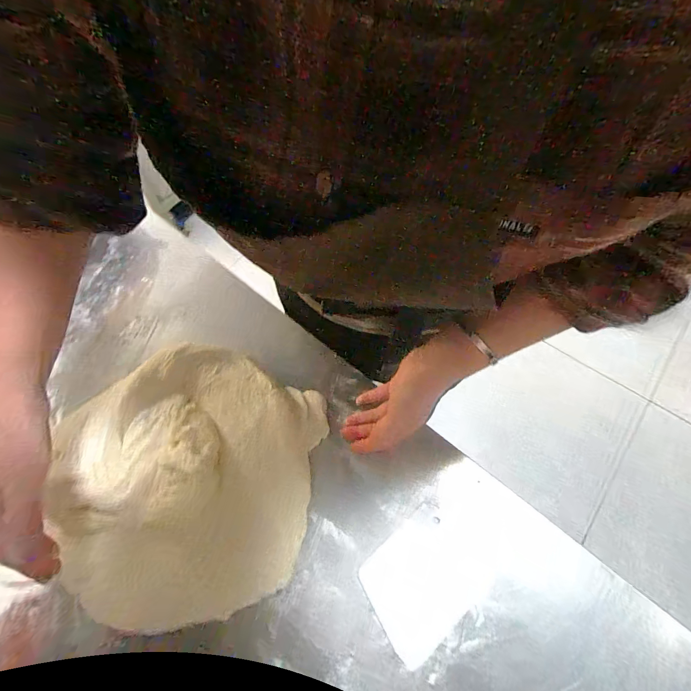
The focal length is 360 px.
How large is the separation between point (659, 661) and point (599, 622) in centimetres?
5.5

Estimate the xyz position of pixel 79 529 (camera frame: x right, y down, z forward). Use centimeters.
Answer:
(-25.4, 17.6, 34.0)

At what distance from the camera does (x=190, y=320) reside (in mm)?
562

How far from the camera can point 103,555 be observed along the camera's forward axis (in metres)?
0.341

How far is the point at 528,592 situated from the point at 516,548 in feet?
0.130

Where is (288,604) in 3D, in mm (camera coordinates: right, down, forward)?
(-58, 263, 361)

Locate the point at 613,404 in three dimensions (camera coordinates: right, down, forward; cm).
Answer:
(98.4, 21.5, 130.7)

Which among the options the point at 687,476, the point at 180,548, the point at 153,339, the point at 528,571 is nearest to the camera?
the point at 180,548

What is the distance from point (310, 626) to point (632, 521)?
125.4 centimetres

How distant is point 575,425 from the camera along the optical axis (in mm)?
1355

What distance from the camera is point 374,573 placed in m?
0.370

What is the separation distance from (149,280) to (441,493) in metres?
0.526

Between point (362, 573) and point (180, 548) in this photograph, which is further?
point (362, 573)

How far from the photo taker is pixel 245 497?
1.204ft

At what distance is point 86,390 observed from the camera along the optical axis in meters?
0.467

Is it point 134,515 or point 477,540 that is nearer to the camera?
point 134,515

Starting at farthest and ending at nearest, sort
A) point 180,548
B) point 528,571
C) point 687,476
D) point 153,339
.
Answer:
point 687,476, point 153,339, point 528,571, point 180,548

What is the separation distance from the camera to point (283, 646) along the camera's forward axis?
1.143 ft

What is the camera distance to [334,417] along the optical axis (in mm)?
450

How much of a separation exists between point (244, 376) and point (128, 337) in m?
0.224

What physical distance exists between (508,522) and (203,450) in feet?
1.088

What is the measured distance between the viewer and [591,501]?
119.4 cm
